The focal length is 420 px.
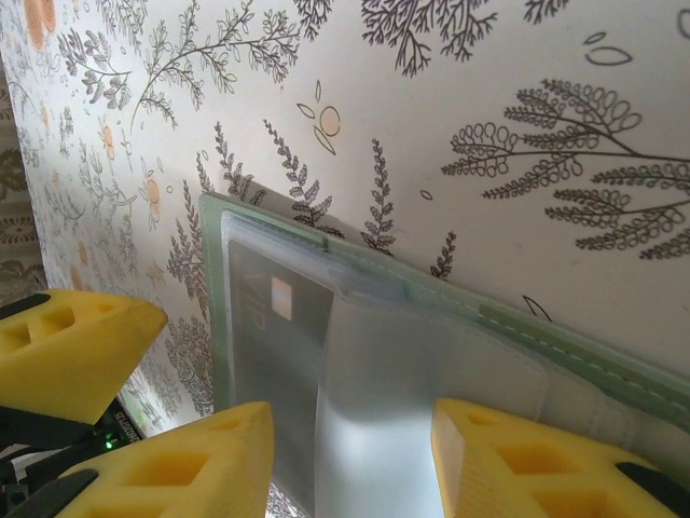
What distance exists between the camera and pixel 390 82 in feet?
0.298

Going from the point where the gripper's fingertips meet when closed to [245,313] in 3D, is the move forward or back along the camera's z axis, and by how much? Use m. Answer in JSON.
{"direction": "forward", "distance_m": 0.043}

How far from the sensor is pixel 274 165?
4.97 inches

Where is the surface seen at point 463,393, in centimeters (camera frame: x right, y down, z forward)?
(2.4, 2.8, 8.8)

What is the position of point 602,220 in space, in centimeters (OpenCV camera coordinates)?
(4.1, -0.6, 6.8)

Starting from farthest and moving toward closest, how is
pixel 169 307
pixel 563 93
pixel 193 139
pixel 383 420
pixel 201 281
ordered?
1. pixel 169 307
2. pixel 201 281
3. pixel 193 139
4. pixel 383 420
5. pixel 563 93

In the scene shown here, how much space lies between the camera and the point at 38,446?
154 mm

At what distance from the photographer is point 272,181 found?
129mm

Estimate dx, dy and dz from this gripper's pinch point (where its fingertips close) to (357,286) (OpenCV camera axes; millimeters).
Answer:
(1, -29, 4)

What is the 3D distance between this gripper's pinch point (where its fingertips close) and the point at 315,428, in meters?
0.033

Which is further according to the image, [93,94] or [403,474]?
[93,94]

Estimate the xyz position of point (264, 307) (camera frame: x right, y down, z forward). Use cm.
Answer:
(-2.5, 1.5, 12.7)

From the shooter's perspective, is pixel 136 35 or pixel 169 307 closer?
pixel 136 35

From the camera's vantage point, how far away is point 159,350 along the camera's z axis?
24.2 centimetres

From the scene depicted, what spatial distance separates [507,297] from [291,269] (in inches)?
2.17

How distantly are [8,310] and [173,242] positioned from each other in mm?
67

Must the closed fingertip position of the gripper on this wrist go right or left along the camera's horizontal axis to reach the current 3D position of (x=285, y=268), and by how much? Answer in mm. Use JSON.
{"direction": "left", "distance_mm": 18}

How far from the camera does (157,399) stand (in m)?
0.264

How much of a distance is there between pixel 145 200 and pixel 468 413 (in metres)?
0.185

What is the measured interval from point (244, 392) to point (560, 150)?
13.1 cm

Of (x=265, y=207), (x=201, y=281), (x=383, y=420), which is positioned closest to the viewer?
(x=383, y=420)

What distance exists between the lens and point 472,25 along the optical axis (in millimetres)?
76

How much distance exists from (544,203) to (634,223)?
0.014m

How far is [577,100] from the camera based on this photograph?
0.067 meters

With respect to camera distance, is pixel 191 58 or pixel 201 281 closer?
pixel 191 58

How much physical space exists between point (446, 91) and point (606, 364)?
0.188 feet

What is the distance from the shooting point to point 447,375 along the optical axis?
89 mm
